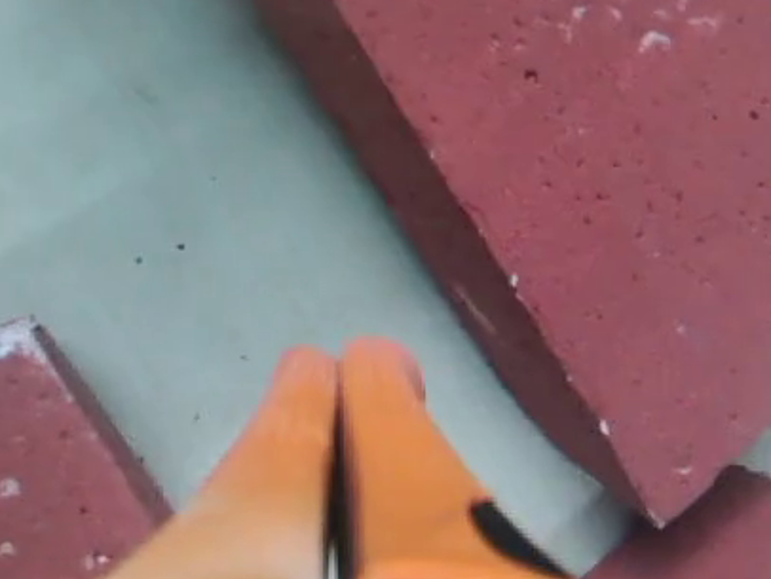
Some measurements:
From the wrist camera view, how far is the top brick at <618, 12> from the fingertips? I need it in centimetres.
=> about 11.0 cm
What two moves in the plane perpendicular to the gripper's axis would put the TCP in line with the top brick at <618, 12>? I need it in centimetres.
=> right by 5.6 cm, then up by 3.6 cm
